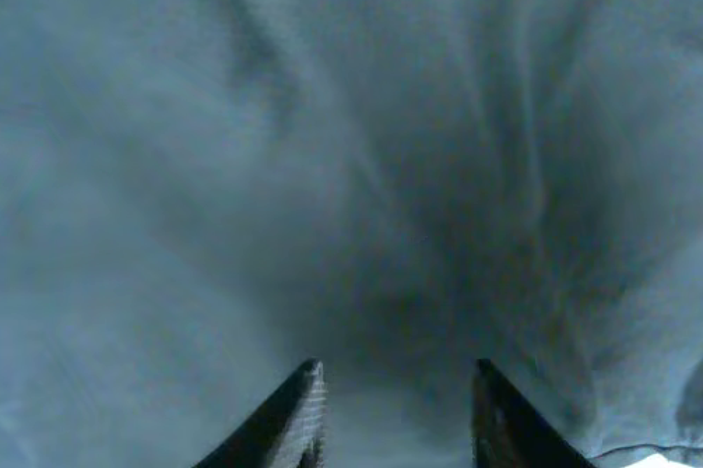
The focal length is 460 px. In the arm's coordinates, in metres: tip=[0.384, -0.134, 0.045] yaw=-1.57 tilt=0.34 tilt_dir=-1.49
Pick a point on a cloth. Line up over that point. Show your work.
Cloth: at (393, 171)
Going straight down, the gripper lands at: (339, 255)
Gap right in the image ≈ 0.018 m
Gap up in the image ≈ 0.027 m
Image right, in the arm's axes = (cos(yaw), sin(yaw)) = (cos(-1.57), sin(-1.57)) = (0.001, -1.000)
Image up, in the arm's axes = (-sin(yaw), cos(yaw)) = (1.000, 0.001)
Move = gap right × image right + gap up × image up = 0.018 × (0.001, -1.000) + 0.027 × (1.000, 0.001) = (0.027, -0.018) m
Target = tip + move = (0.384, -0.134) + (0.027, -0.018) = (0.411, -0.152) m
Distance to move = √(0.027² + (-0.018)²) = 0.032 m
Already lined up (within 0.02 m)? 0.032 ≥ 0.02, so no
